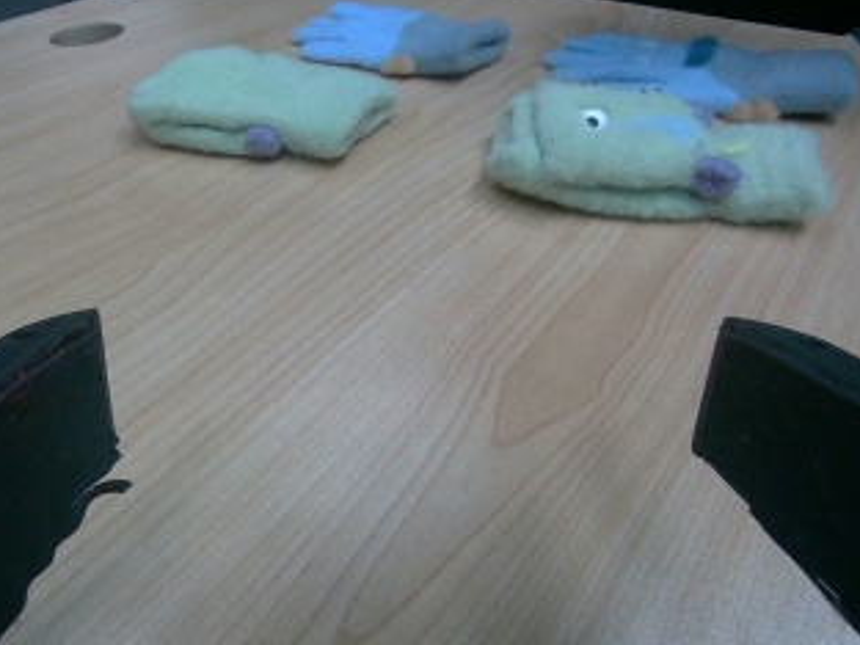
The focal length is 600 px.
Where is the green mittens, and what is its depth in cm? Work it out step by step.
Location: (260, 100)
Endpoints: (128, 98), (392, 106)
Size in pixels = √((392 - 128)² + (106 - 98)²) = 264 px
Real size ≈ 11.9 cm
Depth = focal length · real size / size in pixels = 600 · 11.9 / 264 = 27.0 cm
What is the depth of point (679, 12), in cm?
39.2
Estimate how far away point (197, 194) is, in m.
0.24
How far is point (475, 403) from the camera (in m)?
0.16
